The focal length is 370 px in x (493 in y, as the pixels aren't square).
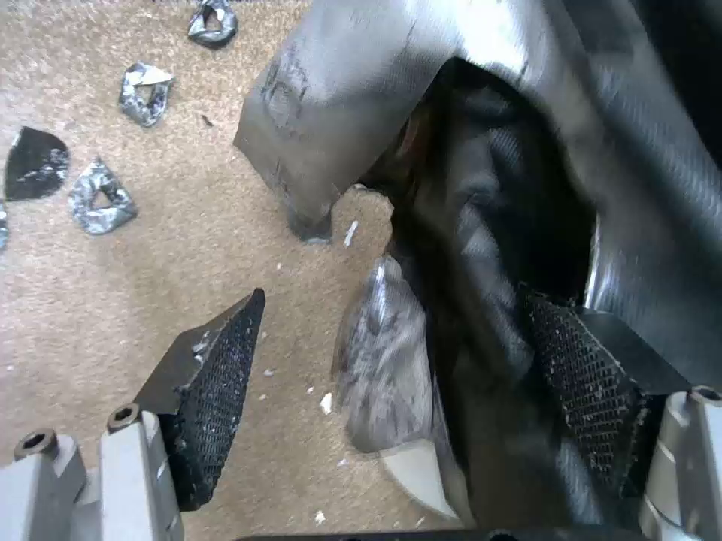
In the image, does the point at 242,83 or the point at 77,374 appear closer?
the point at 77,374

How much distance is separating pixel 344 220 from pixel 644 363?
1.170ft

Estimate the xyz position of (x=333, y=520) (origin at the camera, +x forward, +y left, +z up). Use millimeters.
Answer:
(339, 25, -170)

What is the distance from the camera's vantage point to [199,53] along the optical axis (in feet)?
1.445

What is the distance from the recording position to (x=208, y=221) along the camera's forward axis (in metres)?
0.387

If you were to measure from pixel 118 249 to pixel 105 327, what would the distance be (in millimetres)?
59

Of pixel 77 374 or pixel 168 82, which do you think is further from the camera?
pixel 168 82

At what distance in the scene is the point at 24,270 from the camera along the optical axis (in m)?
0.333

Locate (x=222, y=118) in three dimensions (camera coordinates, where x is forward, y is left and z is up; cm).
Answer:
(42.4, 16.0, 13.5)

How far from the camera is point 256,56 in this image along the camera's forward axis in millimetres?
460

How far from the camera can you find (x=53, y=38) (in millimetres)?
399

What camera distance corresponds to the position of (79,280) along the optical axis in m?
0.341

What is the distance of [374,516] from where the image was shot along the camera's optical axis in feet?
1.142

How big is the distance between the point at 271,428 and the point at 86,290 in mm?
197

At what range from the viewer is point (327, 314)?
0.392 metres

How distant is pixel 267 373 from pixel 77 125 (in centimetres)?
28.0

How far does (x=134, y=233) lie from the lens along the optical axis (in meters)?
0.365

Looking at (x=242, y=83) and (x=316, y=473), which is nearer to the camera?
(x=316, y=473)

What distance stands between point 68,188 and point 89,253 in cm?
5.8

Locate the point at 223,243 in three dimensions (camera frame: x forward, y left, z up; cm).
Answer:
(38.5, 14.3, 2.4)

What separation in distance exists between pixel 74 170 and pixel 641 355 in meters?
0.462
